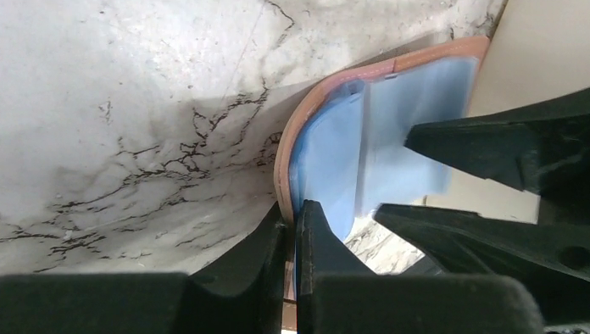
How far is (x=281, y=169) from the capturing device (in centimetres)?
13.5

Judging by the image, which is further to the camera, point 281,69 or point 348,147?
point 348,147

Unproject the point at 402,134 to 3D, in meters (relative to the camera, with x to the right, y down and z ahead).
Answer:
(0.059, -0.018, 0.198)

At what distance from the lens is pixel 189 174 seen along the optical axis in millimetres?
136

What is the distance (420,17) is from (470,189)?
15.0cm

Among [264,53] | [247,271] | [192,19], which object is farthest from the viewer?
[264,53]

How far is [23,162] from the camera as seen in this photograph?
0.099 metres

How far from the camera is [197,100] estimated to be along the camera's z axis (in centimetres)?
12.3

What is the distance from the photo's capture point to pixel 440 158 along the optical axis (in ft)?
0.642

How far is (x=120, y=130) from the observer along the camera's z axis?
0.367 ft

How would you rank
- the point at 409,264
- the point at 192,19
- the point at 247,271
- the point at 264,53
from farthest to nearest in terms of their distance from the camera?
the point at 409,264
the point at 264,53
the point at 192,19
the point at 247,271

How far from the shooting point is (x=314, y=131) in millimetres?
151

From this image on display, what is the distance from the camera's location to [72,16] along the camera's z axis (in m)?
0.090

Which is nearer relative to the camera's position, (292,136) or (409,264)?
(292,136)

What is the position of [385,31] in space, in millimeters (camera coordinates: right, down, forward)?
(42, -63, 167)

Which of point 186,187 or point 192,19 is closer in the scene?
point 192,19

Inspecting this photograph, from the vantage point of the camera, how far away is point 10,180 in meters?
0.100

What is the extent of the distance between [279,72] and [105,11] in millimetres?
62

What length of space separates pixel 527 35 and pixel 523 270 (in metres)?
0.166

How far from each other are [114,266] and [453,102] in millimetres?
183

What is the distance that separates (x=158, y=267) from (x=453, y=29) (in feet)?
0.642

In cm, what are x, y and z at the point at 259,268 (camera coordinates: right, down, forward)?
(-0.8, 2.2, 8.1)

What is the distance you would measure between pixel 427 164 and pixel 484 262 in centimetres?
8.3
